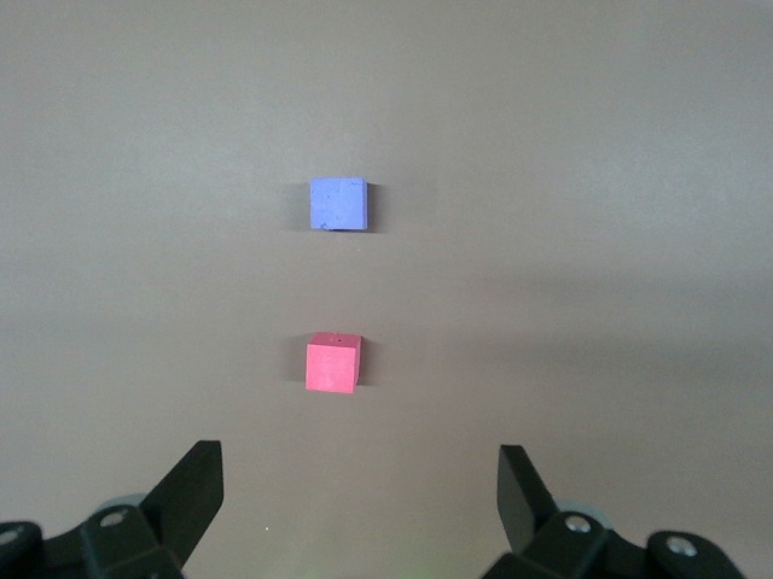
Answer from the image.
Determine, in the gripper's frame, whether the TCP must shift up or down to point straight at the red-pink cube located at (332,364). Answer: down
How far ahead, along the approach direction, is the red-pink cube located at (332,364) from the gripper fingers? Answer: roughly 40.9 centimetres
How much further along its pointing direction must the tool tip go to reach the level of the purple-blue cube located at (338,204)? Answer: roughly 39.3 centimetres
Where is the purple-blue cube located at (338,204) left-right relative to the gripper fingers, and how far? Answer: left: 5.0 centimetres
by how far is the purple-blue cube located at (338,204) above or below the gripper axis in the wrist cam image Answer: up: 13.3 centimetres
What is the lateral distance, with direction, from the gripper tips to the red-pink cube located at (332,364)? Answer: left: 6.1 centimetres
